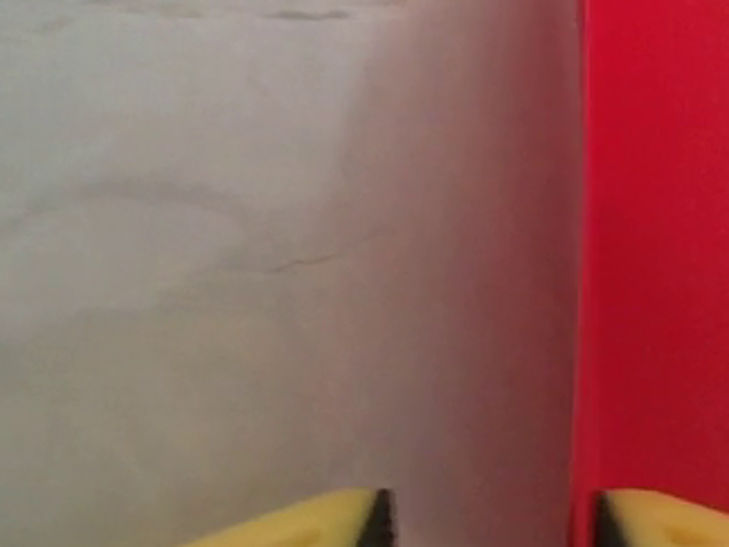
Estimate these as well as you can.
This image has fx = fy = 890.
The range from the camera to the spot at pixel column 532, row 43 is 114 mm.
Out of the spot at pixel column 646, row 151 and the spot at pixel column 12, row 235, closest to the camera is the spot at pixel column 12, row 235.
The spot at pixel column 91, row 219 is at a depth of 89 mm.
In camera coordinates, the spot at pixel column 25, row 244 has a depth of 86 mm.
